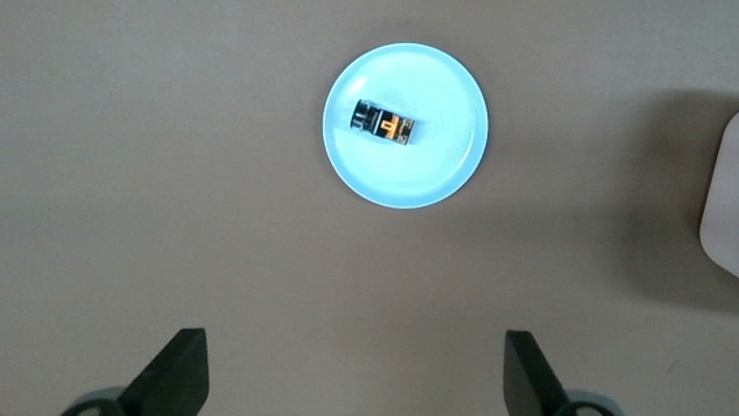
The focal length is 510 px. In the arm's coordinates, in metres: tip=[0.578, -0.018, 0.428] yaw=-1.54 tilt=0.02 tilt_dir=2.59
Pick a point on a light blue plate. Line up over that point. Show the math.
Light blue plate: pixel (416, 82)
Where the gripper would land: (382, 182)
Gap right in the picture ≈ 0.040 m
Gap up in the picture ≈ 0.115 m
Picture right, in the arm's axes = (cos(yaw), sin(yaw)) = (cos(-1.54), sin(-1.54)) = (0.031, -1.000)
Picture up, in the arm's axes = (-sin(yaw), cos(yaw)) = (1.000, 0.031)
Move = gap right · picture right + gap up · picture up = 0.040 · (0.031, -1.000) + 0.115 · (1.000, 0.031) = (0.116, -0.036) m
Target = tip + move = (0.578, -0.018) + (0.116, -0.036) = (0.694, -0.054) m
Distance to move = √(0.116² + (-0.036)²) = 0.121 m
Lined up to begin with (within 0.02 m)? 0.121 ≥ 0.02, so no
